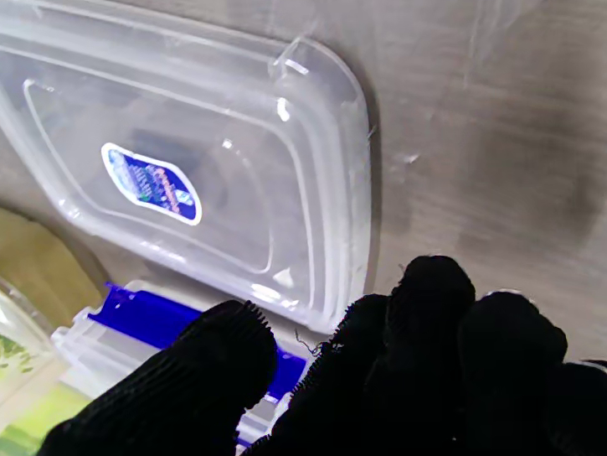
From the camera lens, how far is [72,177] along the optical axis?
271mm

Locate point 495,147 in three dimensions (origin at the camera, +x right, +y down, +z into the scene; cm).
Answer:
(5.7, -2.4, 13.2)

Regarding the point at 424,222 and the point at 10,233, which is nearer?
the point at 424,222

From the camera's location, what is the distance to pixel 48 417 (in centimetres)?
61.3

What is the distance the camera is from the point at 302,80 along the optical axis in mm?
144

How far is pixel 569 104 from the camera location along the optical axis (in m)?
0.114

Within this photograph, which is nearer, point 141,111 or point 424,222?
point 424,222

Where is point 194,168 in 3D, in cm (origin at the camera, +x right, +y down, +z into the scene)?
(-4.7, -2.6, 20.8)

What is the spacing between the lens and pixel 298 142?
16.1cm

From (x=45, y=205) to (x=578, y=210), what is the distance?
348 mm

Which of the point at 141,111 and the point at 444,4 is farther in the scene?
the point at 141,111

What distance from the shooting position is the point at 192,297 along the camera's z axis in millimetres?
321

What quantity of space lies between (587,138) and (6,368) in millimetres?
779

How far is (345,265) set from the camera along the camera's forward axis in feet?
0.644

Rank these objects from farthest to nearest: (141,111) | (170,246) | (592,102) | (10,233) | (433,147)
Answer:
(10,233), (170,246), (141,111), (433,147), (592,102)

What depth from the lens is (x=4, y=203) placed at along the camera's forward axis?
39.2 cm

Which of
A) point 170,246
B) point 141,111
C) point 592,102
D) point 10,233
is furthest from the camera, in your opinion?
point 10,233

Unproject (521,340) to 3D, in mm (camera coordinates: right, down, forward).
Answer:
(49, 25, 98)

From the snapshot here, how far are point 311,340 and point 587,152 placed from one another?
19.3 cm

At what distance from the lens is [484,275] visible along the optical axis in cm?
16.9

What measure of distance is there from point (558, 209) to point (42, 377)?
0.718 m

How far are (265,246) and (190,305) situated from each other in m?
0.128

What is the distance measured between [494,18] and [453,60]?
15 millimetres
